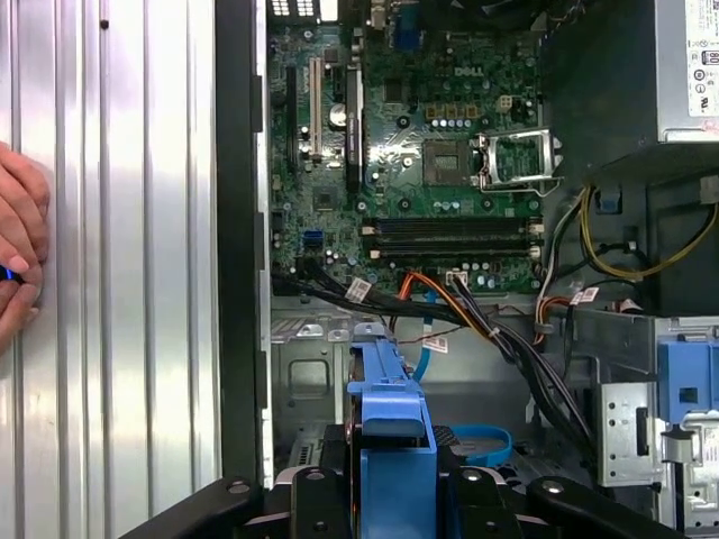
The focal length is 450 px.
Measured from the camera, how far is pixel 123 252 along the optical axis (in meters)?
0.413

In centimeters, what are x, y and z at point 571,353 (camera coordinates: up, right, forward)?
(-6.0, 16.4, 33.8)

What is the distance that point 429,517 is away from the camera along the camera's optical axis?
0.118m

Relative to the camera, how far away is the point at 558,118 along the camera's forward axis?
387mm

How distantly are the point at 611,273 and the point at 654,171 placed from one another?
0.086 metres

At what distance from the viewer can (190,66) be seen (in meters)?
0.417

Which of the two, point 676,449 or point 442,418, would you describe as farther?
point 442,418

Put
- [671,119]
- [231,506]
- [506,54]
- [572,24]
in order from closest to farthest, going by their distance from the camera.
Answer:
[231,506] → [671,119] → [572,24] → [506,54]

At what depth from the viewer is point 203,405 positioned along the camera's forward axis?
0.414 metres

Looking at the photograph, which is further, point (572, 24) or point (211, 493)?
point (572, 24)

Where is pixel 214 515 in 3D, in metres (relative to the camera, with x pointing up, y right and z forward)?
(-0.052, -0.031, 0.095)

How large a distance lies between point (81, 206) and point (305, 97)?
0.759 ft

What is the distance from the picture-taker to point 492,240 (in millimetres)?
398

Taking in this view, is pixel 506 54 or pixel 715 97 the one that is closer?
pixel 715 97

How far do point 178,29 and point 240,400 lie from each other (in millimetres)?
363

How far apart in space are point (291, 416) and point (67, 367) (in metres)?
0.213

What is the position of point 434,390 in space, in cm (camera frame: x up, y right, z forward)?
(-11.0, 7.3, 42.2)

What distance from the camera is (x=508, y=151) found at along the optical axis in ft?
1.337

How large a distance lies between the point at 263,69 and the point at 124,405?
0.332m

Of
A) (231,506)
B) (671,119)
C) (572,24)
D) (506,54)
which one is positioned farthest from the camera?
(506,54)

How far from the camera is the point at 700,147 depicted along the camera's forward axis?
0.909 ft

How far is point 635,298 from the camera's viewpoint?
391mm

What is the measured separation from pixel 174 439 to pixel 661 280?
47.1 cm
